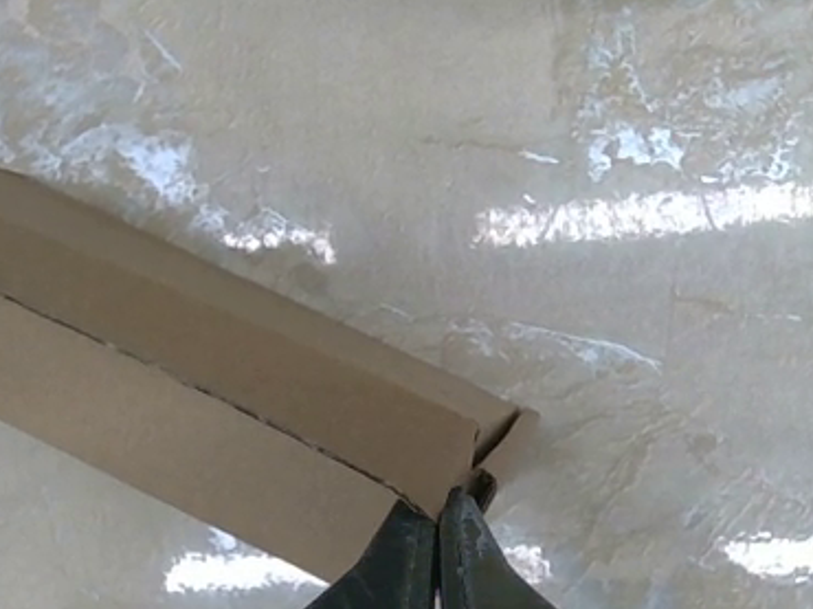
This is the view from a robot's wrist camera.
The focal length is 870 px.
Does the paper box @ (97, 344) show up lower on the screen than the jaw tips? No
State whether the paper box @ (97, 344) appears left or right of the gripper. Left
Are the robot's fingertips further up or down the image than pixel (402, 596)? Up
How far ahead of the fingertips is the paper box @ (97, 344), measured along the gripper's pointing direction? 3 cm
